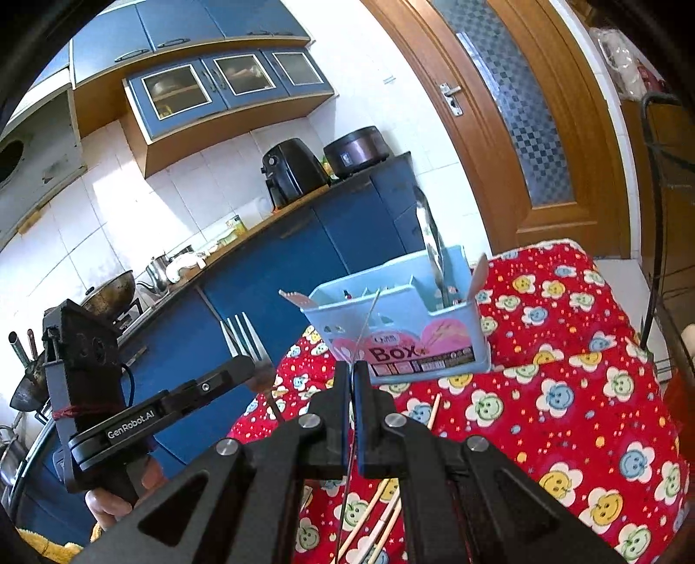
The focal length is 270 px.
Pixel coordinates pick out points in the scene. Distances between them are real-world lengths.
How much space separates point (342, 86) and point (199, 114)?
87.9 centimetres

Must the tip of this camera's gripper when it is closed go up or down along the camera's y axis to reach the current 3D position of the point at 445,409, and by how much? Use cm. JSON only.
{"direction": "down", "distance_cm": 7.7}

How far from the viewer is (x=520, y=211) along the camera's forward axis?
1096mm

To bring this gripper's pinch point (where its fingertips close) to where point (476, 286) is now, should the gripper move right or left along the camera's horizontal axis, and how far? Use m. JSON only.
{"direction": "right", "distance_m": 0.108}

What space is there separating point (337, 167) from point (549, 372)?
1.312m

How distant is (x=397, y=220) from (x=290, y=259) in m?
0.628

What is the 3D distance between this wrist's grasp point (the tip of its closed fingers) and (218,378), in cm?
9.7

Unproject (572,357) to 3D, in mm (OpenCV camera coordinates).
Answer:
(230, 57, 197)

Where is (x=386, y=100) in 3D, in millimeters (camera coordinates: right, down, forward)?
(205, -1088, 1128)

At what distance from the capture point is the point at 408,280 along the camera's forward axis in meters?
0.302

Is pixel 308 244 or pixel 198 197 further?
pixel 198 197

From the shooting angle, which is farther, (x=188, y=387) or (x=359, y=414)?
(x=188, y=387)

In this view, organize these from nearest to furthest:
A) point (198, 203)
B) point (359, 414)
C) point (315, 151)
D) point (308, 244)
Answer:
1. point (359, 414)
2. point (308, 244)
3. point (198, 203)
4. point (315, 151)

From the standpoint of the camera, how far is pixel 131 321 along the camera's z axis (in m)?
0.661

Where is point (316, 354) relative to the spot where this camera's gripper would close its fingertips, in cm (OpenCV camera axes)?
(-6.0, 6.3, 35.9)

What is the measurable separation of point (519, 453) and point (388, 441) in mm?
185

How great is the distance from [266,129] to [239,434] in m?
1.527

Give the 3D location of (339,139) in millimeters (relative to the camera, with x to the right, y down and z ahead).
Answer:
(-44, -794, 1135)

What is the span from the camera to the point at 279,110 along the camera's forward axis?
1113mm

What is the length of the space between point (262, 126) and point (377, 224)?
912 millimetres

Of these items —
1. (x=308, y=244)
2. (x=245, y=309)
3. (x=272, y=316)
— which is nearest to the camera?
(x=245, y=309)

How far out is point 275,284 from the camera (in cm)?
77.8

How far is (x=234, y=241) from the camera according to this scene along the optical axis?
2.194 feet

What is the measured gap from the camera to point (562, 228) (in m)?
0.980

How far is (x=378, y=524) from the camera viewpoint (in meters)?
0.171

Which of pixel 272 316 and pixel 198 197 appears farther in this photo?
pixel 198 197

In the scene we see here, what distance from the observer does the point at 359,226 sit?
102.8cm
